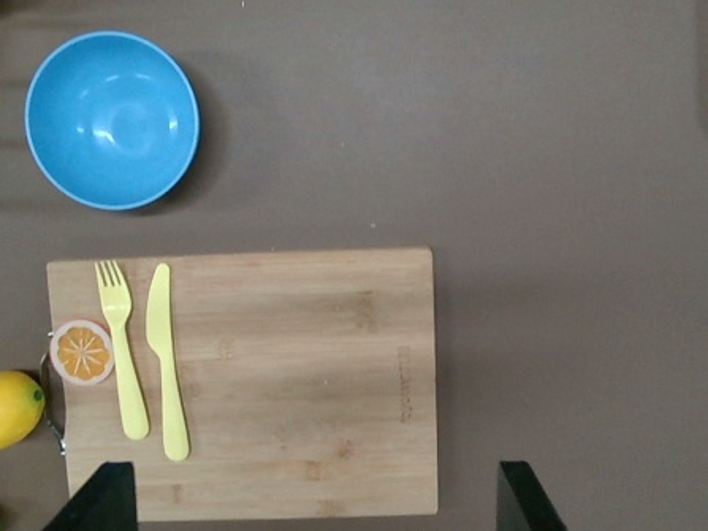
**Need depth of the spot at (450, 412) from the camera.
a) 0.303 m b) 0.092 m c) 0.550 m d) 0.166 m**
c

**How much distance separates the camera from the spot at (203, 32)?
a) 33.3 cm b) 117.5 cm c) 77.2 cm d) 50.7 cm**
d

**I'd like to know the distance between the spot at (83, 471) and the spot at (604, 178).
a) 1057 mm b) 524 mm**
b

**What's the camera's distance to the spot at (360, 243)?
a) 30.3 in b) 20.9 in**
b

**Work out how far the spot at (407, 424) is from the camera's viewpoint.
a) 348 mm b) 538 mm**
b

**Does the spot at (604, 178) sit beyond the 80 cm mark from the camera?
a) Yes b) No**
b

